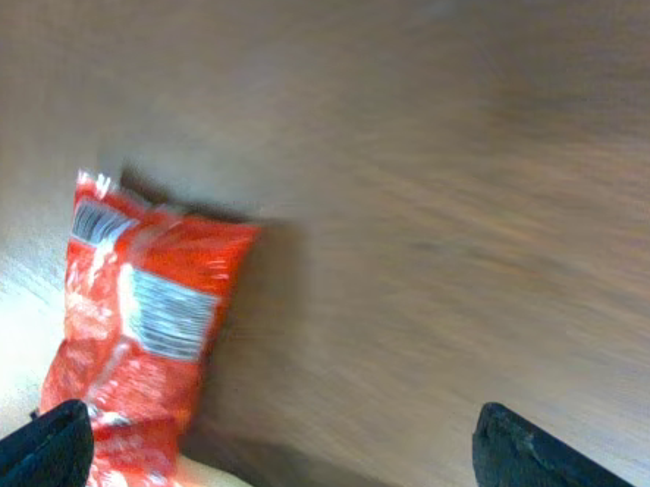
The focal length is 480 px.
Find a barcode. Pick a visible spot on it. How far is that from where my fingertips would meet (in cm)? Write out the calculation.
Where the fingertips would meet: pixel (279, 426), depth: about 9.5 cm
Barcode: pixel (100, 223), depth: about 23.1 cm
Forward = object depth - fingertip depth = 23.1 - 9.5 = 13.6 cm
Right of the fingertips: about -8.7 cm
Down from the fingertips: about -4.9 cm
Total distance = sqrt(forward^2 + right^2 + down^2) = sqrt(13.6^2 + (-8.7)^2 + (-4.9)^2) = 16.9 cm
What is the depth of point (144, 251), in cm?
21.0
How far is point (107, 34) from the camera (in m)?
0.255
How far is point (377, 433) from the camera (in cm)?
19.4
